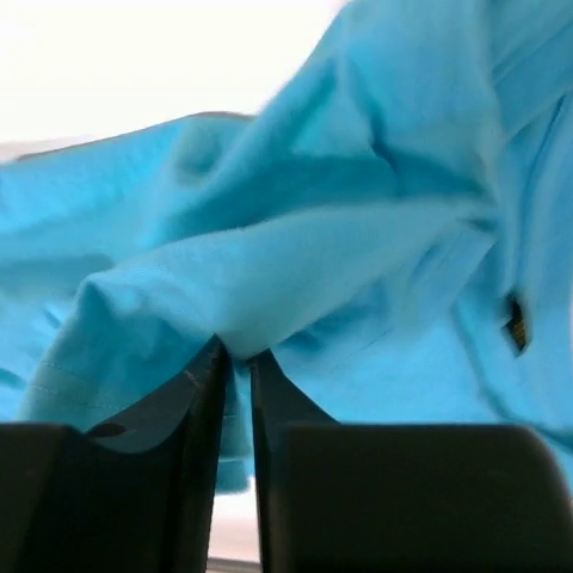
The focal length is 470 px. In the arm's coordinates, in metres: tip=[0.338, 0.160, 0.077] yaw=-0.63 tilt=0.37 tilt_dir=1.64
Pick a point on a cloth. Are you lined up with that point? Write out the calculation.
Cloth: pixel (353, 229)
Going straight down, the gripper lands at: (238, 343)
Error right in the image ~ 0.030 m
Error up in the image ~ 0.028 m
Image right, in the arm's axes = (cos(yaw), sin(yaw)) = (cos(-0.63), sin(-0.63)) = (0.808, -0.589)
Image up, in the arm's axes = (-sin(yaw), cos(yaw)) = (0.589, 0.808)
Move = error right * image right + error up * image up = 0.030 * (0.808, -0.589) + 0.028 * (0.589, 0.808) = (0.041, 0.005) m
New position = tip + move = (0.338, 0.160) + (0.041, 0.005) = (0.379, 0.165) m
Distance to move = sqrt(0.041**2 + 0.005**2) = 0.041 m
Lined up (within 0.02 m)? 0.041 >= 0.02, so no
